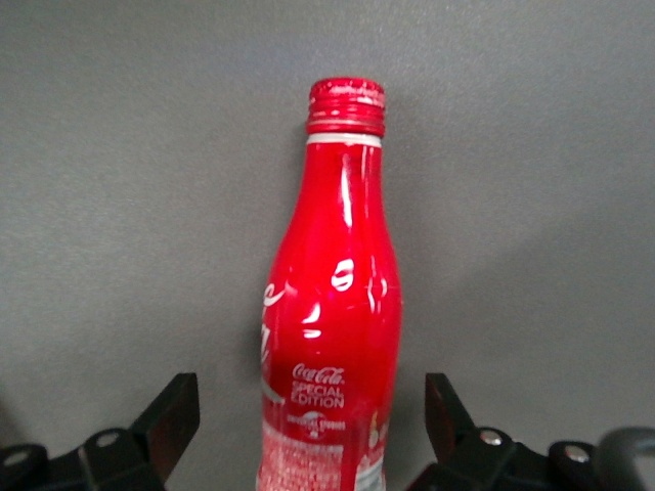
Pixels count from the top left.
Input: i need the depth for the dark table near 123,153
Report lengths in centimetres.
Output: 16.2 cm
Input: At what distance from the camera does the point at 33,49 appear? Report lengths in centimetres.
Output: 15.6 cm
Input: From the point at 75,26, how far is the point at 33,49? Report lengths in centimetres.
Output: 1.9 cm
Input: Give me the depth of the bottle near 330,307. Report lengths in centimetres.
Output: 12.7 cm
